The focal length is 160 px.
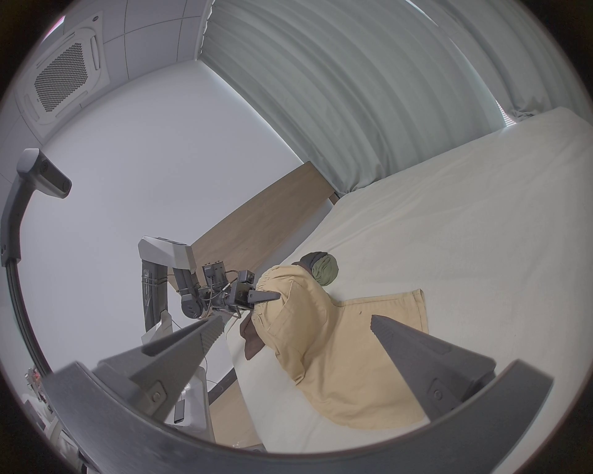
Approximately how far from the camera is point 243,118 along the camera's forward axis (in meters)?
1.271

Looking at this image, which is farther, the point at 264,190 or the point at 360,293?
the point at 264,190

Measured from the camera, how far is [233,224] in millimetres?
1041

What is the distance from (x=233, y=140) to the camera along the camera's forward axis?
1.193 m

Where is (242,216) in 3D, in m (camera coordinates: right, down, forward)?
(-0.371, -0.143, 1.077)

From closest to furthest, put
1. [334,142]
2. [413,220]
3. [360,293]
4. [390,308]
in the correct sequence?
[390,308] < [360,293] < [413,220] < [334,142]

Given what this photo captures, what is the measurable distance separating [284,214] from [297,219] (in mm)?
113

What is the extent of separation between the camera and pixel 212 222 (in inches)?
40.00

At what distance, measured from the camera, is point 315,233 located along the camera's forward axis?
1.113 metres

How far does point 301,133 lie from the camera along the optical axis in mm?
1286

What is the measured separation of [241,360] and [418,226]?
30.20 inches

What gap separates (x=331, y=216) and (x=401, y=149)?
0.710 m

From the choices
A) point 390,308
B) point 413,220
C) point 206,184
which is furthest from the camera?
point 206,184

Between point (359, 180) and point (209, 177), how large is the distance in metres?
1.212

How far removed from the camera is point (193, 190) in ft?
3.259

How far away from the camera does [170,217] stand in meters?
0.893

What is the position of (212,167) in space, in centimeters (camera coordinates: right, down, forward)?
(-63.6, -53.7, 107.9)

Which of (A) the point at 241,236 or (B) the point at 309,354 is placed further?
(A) the point at 241,236

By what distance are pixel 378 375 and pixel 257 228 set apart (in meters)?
1.036

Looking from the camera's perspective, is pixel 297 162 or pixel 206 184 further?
pixel 297 162

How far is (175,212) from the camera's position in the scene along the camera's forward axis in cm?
91.5

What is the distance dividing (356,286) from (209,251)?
0.876m

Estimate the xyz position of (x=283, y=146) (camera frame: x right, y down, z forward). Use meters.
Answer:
(-0.112, -0.884, 1.427)
